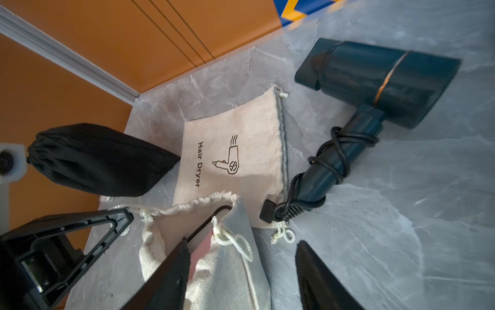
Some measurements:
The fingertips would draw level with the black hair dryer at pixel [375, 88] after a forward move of 13.1 cm.
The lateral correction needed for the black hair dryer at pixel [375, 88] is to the right.
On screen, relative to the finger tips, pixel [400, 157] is higher.
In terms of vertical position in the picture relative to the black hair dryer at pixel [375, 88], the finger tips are further down.
